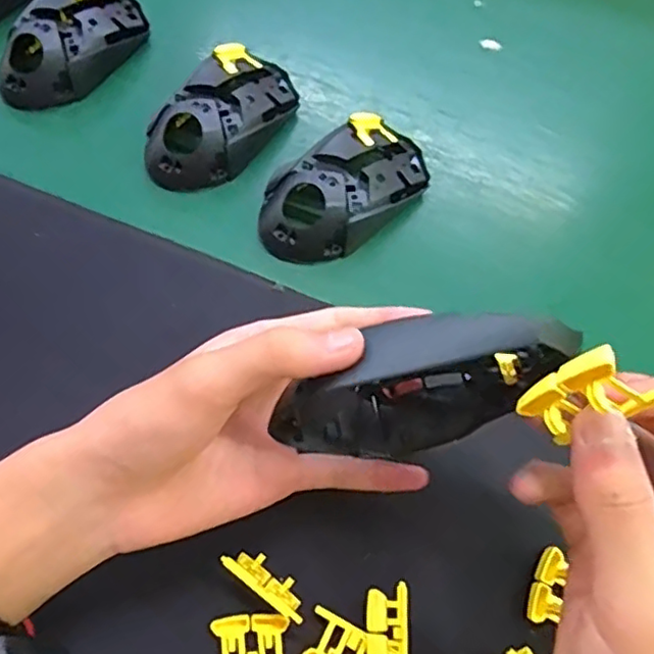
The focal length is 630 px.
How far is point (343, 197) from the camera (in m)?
0.373
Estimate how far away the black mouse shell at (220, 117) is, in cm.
41.2
